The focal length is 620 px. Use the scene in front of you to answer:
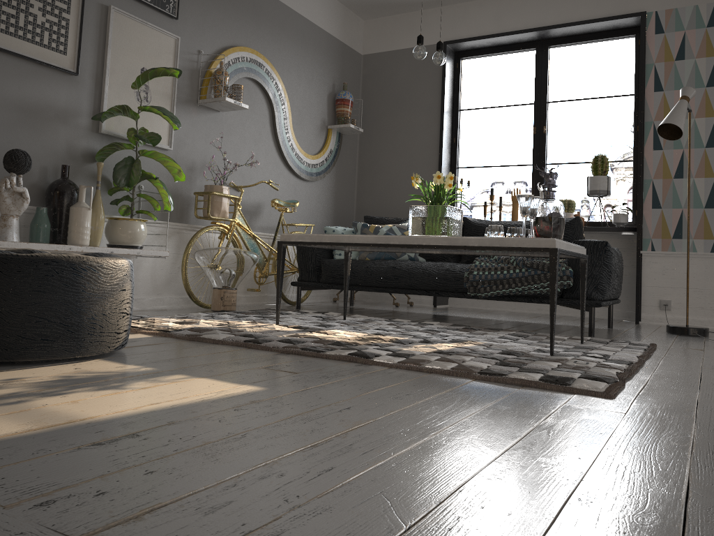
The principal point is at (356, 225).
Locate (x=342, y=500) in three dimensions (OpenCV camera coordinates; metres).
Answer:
(-0.02, 0.41, 0.91)

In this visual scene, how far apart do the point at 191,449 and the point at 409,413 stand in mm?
565

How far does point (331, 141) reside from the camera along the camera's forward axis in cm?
604

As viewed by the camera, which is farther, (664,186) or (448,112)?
(448,112)

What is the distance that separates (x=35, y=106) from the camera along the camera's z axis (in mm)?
3439

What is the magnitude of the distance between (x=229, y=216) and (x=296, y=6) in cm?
210

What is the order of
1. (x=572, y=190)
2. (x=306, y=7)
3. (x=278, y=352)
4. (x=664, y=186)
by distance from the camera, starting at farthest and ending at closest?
(x=572, y=190) → (x=306, y=7) → (x=664, y=186) → (x=278, y=352)

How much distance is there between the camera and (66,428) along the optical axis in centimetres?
122

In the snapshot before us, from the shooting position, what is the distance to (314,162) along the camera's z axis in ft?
19.0

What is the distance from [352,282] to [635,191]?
2.69m

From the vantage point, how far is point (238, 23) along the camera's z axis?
193 inches

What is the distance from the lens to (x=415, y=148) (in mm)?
6216

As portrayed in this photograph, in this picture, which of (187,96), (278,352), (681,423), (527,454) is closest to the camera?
(527,454)

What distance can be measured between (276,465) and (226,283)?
123 inches

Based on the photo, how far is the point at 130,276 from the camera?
220cm

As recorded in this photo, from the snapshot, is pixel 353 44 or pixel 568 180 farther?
pixel 568 180

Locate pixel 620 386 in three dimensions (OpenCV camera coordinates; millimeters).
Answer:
(828, 505, 1941)

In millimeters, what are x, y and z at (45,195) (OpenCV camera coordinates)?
(-1727, -166, 3421)

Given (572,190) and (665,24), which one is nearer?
(665,24)

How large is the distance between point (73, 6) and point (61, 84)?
1.55ft

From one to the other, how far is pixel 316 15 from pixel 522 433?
518 cm

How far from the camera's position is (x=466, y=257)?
4.67 meters

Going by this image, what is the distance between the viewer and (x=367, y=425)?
4.47ft
